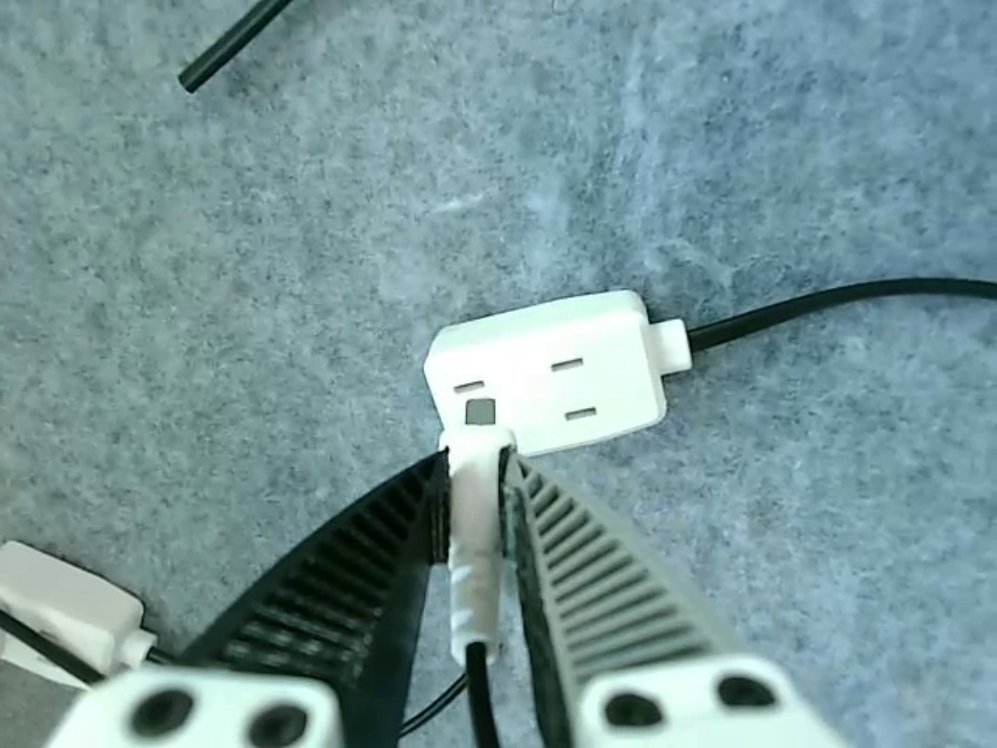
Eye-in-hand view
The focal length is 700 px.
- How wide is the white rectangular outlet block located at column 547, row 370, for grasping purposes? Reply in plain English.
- My estimate is 3.3 centimeters.
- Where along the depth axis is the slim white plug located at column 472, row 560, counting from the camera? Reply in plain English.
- About 13.0 centimeters from the camera.
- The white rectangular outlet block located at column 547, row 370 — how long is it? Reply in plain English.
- I'd guess 5.7 centimeters.
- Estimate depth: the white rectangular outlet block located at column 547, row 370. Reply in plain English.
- About 15.0 centimeters.
